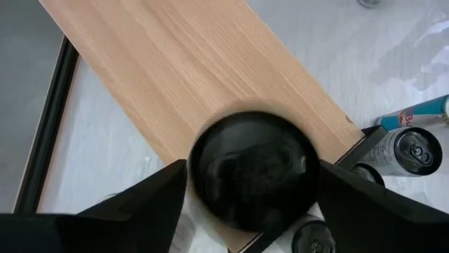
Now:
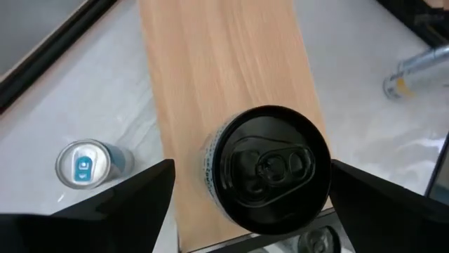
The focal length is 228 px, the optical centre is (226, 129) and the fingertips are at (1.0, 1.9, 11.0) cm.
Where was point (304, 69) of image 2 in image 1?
[264, 33]
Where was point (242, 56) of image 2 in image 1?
[197, 50]
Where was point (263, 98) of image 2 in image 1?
[239, 83]
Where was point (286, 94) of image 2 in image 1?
[259, 66]
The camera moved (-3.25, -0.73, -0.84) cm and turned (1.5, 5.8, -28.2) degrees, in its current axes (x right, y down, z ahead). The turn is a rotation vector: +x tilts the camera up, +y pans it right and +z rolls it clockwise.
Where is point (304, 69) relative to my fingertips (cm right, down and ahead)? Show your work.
Match in image 1: (264, 33)
Lens distortion: small
Without the rotation = (264, 33) rotated by (-1.5, -5.8, 28.2) degrees = (279, 65)
Disparity in x = 279 − 304 = -25 px
Pixels from centre = 279 − 226 = 53 px
Depth = (focal length × move right − pixels from centre × move ahead) ÷ disparity = (228 × (-3.25) − 53 × (-0.84)) ÷ (-25) = (-741 − (-44.52)) ÷ (-25) = -696.48 ÷ (-25) = 27.9 cm
Right of the camera = (x − centre x) × depth ÷ focal length = (304 − 226) × 27.9 ÷ 228 = 9.5 cm
Down from the camera = (y − centre y) × depth ÷ focal length = (69 − 129) × 27.9 ÷ 228 = -7.3 cm
From the fingertips = (right, down, depth) − fingertips = (9.5, -7.3, 27.9) − (1.0, 1.9, 11.0) = (8.5, -9.2, 16.9) cm
Would the fingertips close on that exact spot? no
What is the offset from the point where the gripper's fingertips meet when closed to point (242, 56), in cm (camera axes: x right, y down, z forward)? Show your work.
Match in image 1: (197, 50)
Lens distortion: small
Without the rotation = (197, 50) rotated by (-1.5, -5.8, 28.2) degrees = (214, 46)
Disparity in x = 214 − 242 = -28 px
Pixels from centre = 214 − 226 = -12 px
Depth = (focal length × move right − pixels from centre × move ahead) ÷ disparity = (228 × (-3.25) − (-12) × (-0.84)) ÷ (-28) = (-741 − 10.08) ÷ (-28) = -751.08 ÷ (-28) = 26.8 cm
Right of the camera = (x − centre x) × depth ÷ focal length = (242 − 226) × 26.8 ÷ 228 = 1.9 cm
Down from the camera = (y − centre y) × depth ÷ focal length = (56 − 129) × 26.8 ÷ 228 = -8.6 cm
From the fingertips = (right, down, depth) − fingertips = (1.9, -8.6, 26.8) − (1.0, 1.9, 11.0) = (0.9, -10.5, 15.8) cm
Would the fingertips close on that exact spot? no
